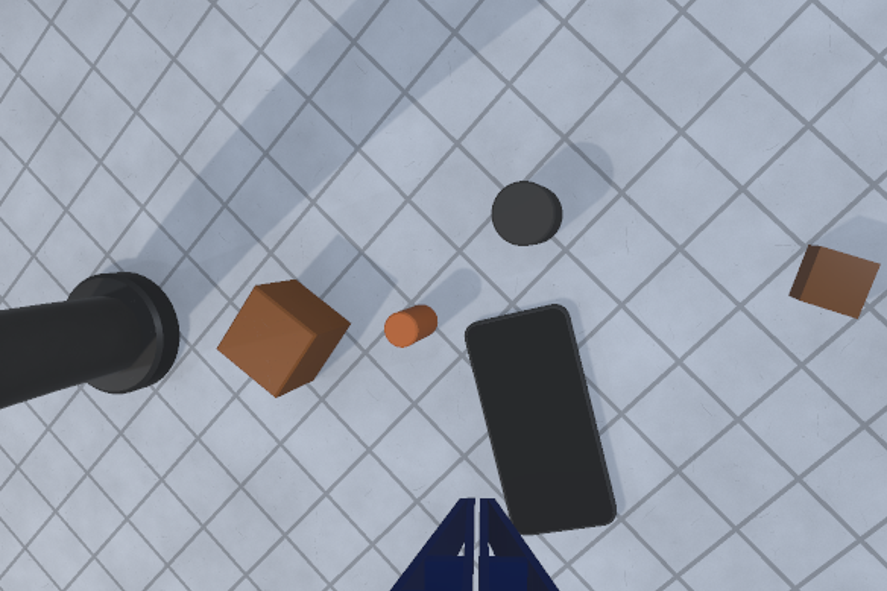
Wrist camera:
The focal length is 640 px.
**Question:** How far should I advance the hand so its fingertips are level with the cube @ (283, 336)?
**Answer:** 26.4 cm

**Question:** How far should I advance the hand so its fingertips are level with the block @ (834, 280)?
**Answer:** 21.7 cm

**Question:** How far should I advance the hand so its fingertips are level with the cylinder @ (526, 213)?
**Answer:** 24.7 cm

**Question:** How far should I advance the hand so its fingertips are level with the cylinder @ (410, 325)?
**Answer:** 25.6 cm

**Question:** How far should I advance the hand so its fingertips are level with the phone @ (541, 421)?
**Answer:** 26.5 cm

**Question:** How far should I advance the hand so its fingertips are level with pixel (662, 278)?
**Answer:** 26.3 cm

